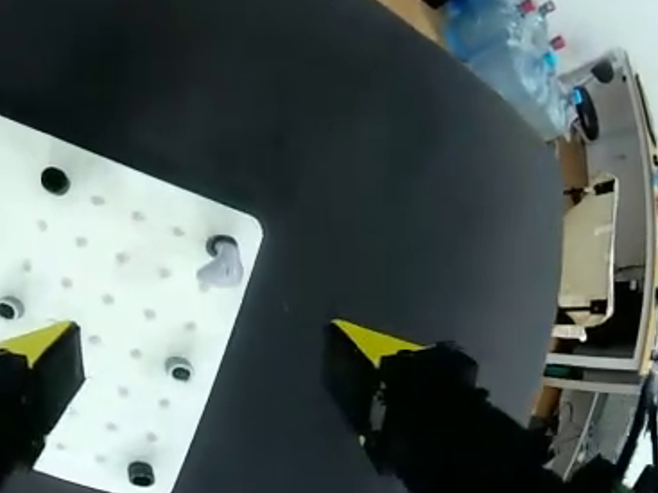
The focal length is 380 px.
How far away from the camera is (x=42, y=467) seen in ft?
0.396

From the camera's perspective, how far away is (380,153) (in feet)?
0.756

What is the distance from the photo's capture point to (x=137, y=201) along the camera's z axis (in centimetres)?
14.9

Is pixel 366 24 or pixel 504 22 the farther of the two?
pixel 504 22

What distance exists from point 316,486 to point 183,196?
19.1 centimetres

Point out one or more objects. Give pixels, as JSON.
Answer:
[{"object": "earbud", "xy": [221, 257]}]

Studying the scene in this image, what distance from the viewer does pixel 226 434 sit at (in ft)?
0.573

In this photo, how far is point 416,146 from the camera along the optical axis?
249 mm

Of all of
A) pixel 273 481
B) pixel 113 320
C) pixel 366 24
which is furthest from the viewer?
pixel 366 24

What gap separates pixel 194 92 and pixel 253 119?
3.4 cm

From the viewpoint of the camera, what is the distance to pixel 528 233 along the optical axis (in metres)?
0.335

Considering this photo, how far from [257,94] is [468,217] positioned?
7.12 inches

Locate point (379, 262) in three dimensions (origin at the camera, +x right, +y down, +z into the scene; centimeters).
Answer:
(3.0, 1.0, 22.6)

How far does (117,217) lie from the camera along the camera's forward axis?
0.144 metres

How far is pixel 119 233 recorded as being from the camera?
145 mm

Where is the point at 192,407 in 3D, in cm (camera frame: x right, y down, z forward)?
(-5.9, 7.9, 16.2)

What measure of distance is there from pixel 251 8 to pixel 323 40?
5.0 cm
